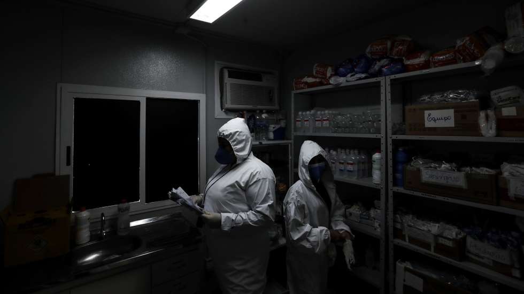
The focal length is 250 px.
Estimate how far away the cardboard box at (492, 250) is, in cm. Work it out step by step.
Endpoints: (465, 243), (518, 259)
Physical size: about 30.9 cm
Apparent size = sqrt((518 - 465)^2 + (259 - 243)^2) = 55 px
Depth = focal length * physical size / apparent size = 250 * 30.9 / 55 = 140.5 cm
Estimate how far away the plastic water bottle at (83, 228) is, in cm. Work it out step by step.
Endpoints: (82, 208), (82, 244)
Physical size: about 26.2 cm
Apparent size = 244 - 208 = 36 px
Depth = focal length * physical size / apparent size = 250 * 26.2 / 36 = 181.9 cm
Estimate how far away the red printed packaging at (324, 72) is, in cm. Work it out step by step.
Endpoints: (312, 69), (334, 73)
Physical size: about 20.9 cm
Apparent size = sqrt((334 - 312)^2 + (73 - 69)^2) = 22 px
Depth = focal length * physical size / apparent size = 250 * 20.9 / 22 = 237.5 cm
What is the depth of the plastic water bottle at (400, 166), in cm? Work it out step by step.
Endpoints: (402, 147), (397, 186)
Physical size: about 29.0 cm
Apparent size = sqrt((402 - 397)^2 + (186 - 147)^2) = 39 px
Depth = focal length * physical size / apparent size = 250 * 29.0 / 39 = 185.9 cm
